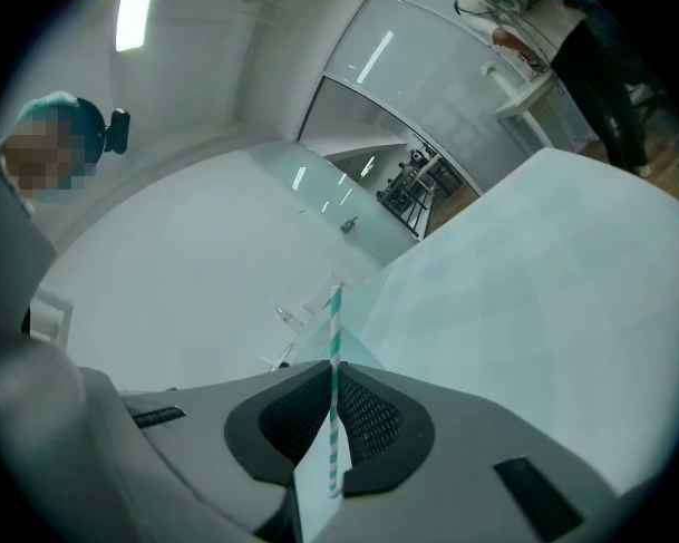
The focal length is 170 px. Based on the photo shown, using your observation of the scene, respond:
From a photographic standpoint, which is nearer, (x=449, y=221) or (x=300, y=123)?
(x=449, y=221)

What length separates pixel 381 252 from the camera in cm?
150.6

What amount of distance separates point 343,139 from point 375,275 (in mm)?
3101

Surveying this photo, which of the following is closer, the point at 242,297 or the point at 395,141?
the point at 242,297

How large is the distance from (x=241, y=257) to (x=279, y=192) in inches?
28.74

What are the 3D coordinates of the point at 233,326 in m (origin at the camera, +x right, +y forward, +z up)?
(-0.596, 0.829, -0.305)

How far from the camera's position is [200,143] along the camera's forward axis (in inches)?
57.39

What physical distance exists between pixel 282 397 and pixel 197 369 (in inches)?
40.17

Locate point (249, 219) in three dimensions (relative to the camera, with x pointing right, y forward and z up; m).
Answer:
(-0.674, 1.149, 0.397)

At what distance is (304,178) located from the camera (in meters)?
1.522

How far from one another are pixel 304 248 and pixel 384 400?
1.252 metres

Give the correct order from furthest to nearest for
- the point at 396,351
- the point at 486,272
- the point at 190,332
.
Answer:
the point at 190,332, the point at 396,351, the point at 486,272

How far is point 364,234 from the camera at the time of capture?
1.503 m

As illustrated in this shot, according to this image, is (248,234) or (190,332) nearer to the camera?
(190,332)

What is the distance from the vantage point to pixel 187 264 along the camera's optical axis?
32.58 inches

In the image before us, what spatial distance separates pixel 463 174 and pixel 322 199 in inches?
53.00

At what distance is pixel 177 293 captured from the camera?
740 mm

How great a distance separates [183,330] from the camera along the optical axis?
683 millimetres

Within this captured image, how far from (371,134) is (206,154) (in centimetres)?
310.7

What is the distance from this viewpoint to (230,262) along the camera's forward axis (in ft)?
3.166

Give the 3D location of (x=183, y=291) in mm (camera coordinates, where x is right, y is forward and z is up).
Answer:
(-901, 760, -110)

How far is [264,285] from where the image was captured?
3.309 ft

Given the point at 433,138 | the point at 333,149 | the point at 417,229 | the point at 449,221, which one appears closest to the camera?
the point at 449,221
